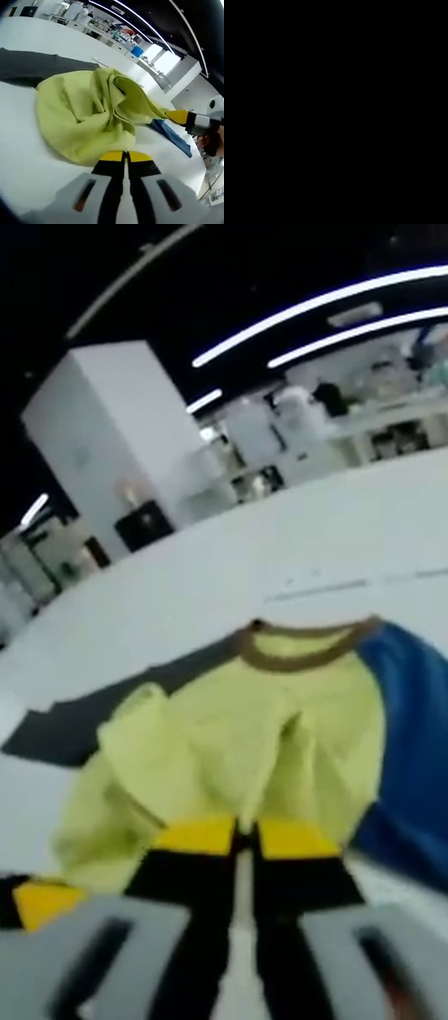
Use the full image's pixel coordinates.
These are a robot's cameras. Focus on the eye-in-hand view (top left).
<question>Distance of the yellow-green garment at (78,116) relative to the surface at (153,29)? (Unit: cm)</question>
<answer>~583.0 centimetres</answer>
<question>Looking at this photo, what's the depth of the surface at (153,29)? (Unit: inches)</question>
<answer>About 135.4 inches from the camera.</answer>
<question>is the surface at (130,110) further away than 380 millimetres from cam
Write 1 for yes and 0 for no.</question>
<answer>0</answer>
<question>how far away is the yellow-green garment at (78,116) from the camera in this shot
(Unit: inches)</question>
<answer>The depth is 5.6 inches.</answer>
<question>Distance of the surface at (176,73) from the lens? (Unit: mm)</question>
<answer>About 3487 millimetres from the camera.</answer>
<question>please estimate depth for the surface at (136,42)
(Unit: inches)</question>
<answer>Approximately 165.2 inches.</answer>
